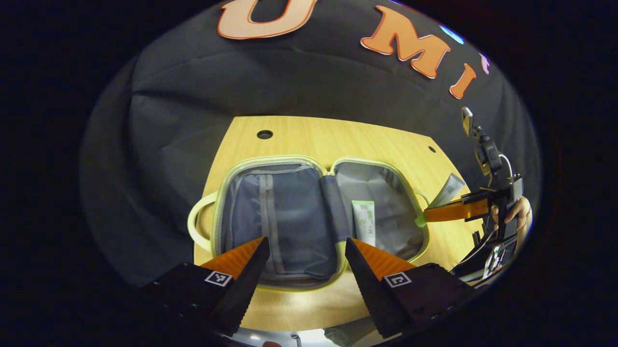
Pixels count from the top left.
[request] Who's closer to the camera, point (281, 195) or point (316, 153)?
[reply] point (281, 195)
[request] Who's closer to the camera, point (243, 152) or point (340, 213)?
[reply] point (340, 213)
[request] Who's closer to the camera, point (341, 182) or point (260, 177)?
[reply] point (260, 177)
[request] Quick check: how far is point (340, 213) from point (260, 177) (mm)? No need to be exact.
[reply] 201
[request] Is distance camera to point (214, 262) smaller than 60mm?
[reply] no
